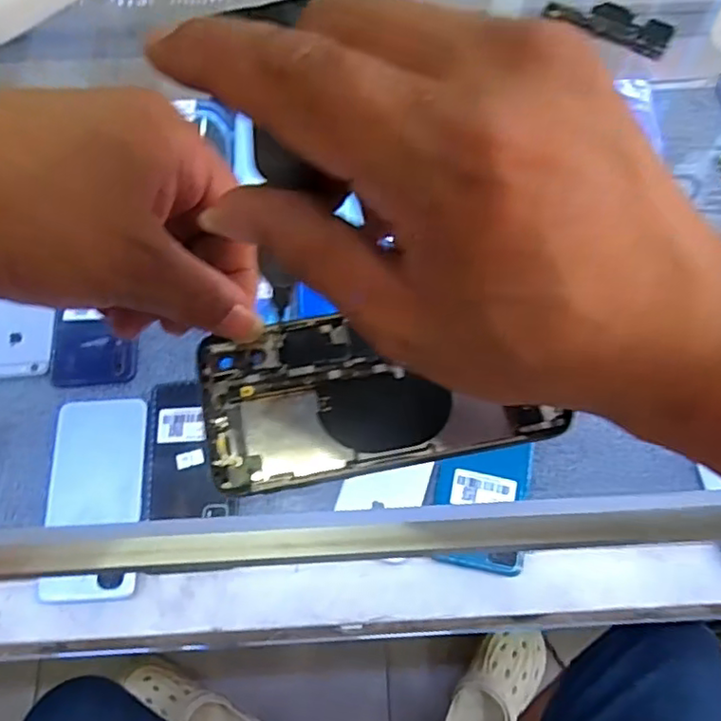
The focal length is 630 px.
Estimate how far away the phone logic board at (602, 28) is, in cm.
33.3
